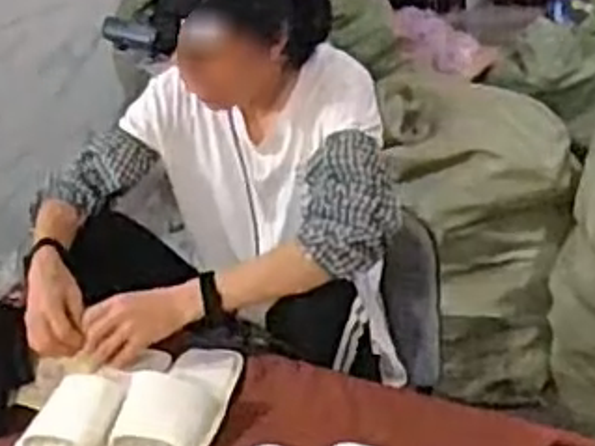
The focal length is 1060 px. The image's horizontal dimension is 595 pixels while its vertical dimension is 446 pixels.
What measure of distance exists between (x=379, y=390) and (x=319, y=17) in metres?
0.526

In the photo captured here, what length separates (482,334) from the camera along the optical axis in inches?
96.73

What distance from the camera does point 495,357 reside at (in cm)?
246.7

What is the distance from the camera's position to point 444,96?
2565mm

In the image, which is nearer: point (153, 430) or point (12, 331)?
point (153, 430)

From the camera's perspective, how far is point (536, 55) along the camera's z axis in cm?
288.0

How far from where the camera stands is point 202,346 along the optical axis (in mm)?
1326

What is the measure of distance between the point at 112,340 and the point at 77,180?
342 millimetres

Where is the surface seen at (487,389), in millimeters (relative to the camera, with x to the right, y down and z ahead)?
(436, 382, 2473)

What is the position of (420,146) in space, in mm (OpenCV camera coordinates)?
(291, -182, 2550)

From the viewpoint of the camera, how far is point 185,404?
3.928 ft

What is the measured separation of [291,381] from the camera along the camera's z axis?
4.360ft

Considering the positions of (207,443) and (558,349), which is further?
(558,349)

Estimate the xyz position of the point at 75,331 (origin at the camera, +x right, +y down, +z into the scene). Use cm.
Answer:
(-28.2, 13.8, 133.5)

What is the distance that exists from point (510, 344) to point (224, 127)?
1180 mm

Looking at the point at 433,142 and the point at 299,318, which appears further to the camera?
the point at 433,142

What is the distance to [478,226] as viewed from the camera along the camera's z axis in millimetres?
2438

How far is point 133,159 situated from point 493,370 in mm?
1197

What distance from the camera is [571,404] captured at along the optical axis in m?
2.451

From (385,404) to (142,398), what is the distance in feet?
0.962

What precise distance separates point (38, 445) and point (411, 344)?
676mm

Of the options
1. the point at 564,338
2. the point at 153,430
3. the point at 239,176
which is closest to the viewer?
the point at 153,430

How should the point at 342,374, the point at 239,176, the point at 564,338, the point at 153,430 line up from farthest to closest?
1. the point at 564,338
2. the point at 239,176
3. the point at 342,374
4. the point at 153,430
